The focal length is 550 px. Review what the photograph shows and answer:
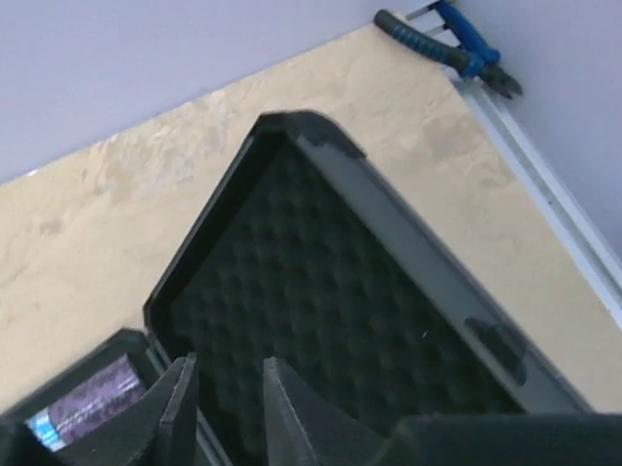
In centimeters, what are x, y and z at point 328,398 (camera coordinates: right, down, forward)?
(0.9, 9.8, 33.1)

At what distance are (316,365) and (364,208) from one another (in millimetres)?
112

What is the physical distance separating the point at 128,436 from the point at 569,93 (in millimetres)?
488

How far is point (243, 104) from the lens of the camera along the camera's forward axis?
0.540 m

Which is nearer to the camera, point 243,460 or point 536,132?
point 243,460

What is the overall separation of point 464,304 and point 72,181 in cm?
41.1

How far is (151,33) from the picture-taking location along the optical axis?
0.453 m

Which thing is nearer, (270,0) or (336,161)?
(336,161)

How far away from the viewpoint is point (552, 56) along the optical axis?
19.02 inches

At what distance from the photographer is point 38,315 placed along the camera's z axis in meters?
0.472

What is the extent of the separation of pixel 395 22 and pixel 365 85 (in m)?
0.066

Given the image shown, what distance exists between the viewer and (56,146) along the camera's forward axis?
51.5 cm

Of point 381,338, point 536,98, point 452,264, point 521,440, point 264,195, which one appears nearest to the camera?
point 521,440

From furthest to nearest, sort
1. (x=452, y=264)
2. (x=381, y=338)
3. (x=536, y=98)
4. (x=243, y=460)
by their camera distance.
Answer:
(x=536, y=98) > (x=243, y=460) > (x=381, y=338) > (x=452, y=264)

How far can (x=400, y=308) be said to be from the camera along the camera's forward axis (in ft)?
0.943

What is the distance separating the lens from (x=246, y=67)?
541 mm

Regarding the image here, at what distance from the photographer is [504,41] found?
0.541 meters

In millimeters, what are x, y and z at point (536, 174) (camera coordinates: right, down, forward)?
(201, -54, 526)

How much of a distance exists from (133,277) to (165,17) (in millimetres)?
228

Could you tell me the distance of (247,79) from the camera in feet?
1.808

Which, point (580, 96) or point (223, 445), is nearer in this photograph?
point (223, 445)

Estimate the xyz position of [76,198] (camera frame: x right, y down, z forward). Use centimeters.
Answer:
(-23.0, -3.4, 51.3)

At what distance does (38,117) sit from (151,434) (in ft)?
1.554
